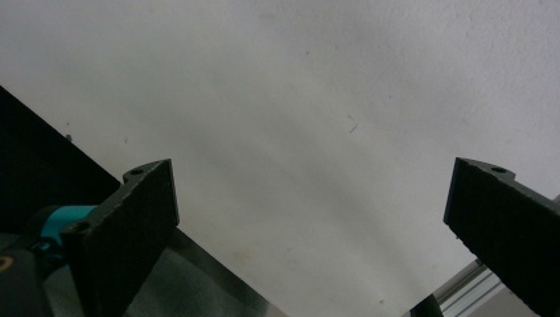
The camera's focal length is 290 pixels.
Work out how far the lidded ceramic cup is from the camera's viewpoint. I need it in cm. Lidded ceramic cup not visible
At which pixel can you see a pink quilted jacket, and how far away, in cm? Not in the image
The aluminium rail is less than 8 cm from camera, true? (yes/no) No
